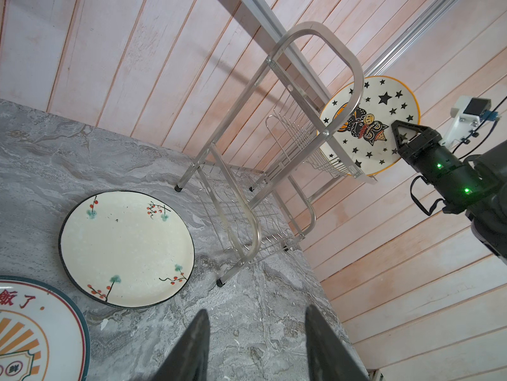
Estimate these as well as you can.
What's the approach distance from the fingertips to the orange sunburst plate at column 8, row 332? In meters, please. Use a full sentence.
The gripper's remaining advance to be level with the orange sunburst plate at column 8, row 332 is 0.077 m.
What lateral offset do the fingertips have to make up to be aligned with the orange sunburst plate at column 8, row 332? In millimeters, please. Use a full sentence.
The lateral shift required before the jaws line up with the orange sunburst plate at column 8, row 332 is 251 mm left.
